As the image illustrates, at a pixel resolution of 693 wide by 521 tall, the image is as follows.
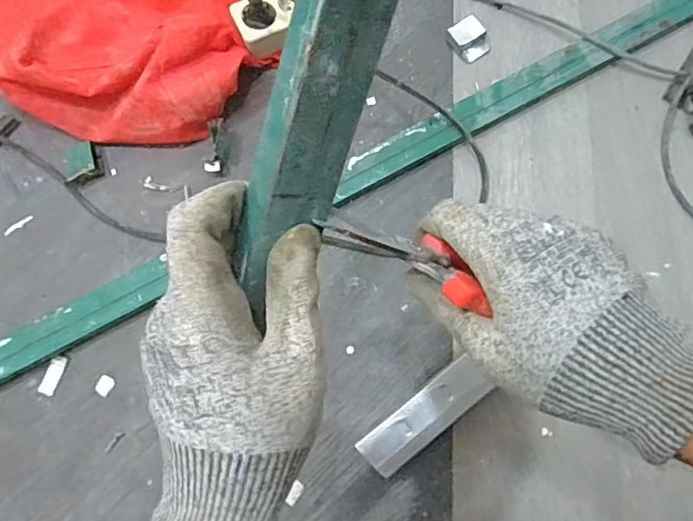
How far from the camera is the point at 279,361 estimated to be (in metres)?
0.248

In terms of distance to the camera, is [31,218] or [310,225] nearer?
[310,225]

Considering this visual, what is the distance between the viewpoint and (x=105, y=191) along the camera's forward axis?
633 millimetres

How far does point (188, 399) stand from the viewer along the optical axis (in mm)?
242

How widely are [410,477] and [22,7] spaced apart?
64.3 cm

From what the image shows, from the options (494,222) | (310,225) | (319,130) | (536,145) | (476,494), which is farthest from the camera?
(536,145)

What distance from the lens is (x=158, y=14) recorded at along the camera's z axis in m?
0.613

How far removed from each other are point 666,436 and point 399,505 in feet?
1.123

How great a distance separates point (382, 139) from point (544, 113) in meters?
0.188

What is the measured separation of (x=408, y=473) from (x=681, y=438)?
339 mm

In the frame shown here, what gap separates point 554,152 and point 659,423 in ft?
1.338

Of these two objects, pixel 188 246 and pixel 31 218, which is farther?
pixel 31 218

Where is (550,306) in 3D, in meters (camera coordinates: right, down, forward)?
(0.098, 0.021, 0.264)

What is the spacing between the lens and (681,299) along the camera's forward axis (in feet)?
1.821

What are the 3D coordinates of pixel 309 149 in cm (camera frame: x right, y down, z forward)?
(-1.5, -4.9, 23.6)

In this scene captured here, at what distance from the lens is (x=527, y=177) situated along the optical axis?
59.2cm

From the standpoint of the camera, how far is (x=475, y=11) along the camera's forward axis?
0.635 meters

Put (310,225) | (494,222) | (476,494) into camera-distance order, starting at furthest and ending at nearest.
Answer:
(476,494), (494,222), (310,225)

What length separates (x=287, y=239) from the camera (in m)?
0.258

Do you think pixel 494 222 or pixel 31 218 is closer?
pixel 494 222

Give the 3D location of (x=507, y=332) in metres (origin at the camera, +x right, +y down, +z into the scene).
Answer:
(0.078, 0.033, 0.271)

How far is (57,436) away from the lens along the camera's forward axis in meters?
0.591

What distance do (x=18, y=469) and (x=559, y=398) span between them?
0.535 m
